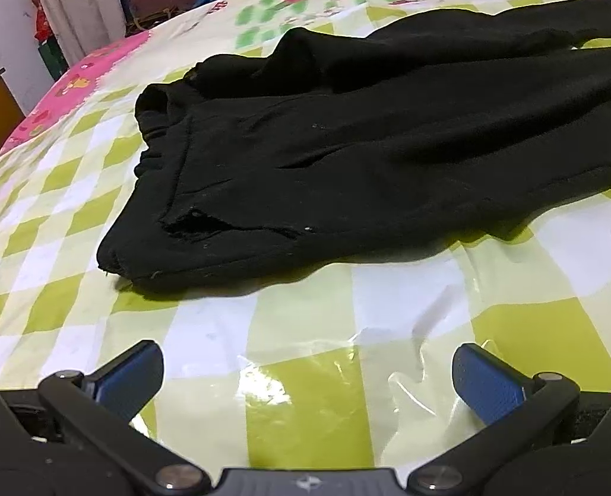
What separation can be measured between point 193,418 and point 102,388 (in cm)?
11.2

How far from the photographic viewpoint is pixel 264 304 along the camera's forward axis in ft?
0.794

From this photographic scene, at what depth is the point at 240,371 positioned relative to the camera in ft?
0.699

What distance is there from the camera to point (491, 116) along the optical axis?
0.276 metres

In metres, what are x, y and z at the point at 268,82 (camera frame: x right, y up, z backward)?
(-0.037, 0.167, -0.425)

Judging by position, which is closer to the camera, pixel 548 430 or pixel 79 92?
pixel 548 430

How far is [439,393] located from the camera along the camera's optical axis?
0.564 ft

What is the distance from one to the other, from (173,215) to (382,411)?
0.202 m

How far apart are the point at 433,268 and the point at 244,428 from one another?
0.123 metres

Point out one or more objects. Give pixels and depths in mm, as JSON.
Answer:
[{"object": "green-and-white checked plastic sheet", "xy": [316, 305], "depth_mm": 230}]

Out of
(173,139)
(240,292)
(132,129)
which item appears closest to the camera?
(240,292)

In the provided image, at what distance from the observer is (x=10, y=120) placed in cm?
127.0

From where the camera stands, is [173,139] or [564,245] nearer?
[564,245]

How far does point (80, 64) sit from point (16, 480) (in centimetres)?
140.8

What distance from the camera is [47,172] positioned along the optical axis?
514 millimetres

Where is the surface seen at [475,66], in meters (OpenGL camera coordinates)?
(0.155, 0.165, -0.357)

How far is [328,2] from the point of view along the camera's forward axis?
73.1 cm

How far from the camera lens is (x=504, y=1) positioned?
524mm
